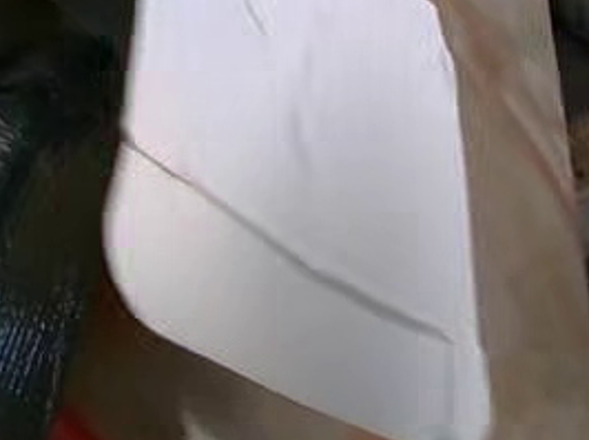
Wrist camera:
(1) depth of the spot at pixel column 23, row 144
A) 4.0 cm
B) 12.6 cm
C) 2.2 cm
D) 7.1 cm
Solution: D
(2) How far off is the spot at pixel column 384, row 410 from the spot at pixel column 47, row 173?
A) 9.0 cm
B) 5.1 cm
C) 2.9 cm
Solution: B
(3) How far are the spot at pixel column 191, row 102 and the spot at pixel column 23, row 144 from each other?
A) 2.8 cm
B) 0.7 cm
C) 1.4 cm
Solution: A
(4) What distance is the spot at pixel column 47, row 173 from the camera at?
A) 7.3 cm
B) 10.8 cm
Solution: A
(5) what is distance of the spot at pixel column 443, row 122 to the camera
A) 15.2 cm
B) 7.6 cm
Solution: A
